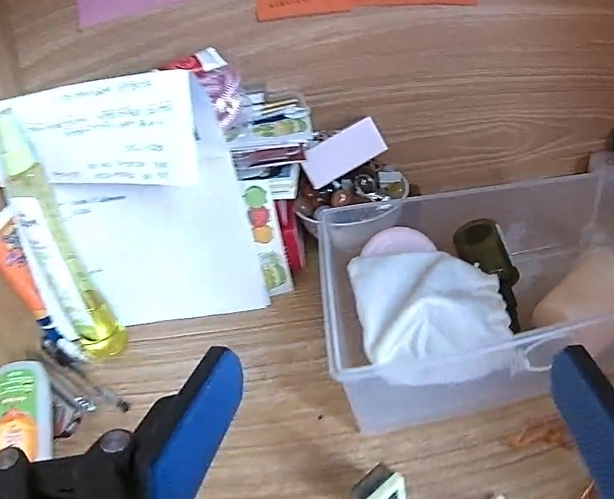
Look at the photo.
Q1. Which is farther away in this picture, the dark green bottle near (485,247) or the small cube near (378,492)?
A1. the dark green bottle

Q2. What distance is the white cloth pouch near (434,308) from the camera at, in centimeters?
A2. about 24.8 centimeters

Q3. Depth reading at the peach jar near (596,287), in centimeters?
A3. about 23.1 centimeters

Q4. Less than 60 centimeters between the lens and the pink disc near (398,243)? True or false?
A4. true

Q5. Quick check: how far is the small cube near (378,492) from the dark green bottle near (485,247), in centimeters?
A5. about 19.8 centimeters

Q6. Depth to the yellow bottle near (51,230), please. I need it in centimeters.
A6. about 28.5 centimeters

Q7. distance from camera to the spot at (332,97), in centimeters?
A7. about 40.1 centimeters

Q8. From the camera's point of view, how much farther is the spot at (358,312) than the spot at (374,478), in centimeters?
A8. about 7.4 centimeters

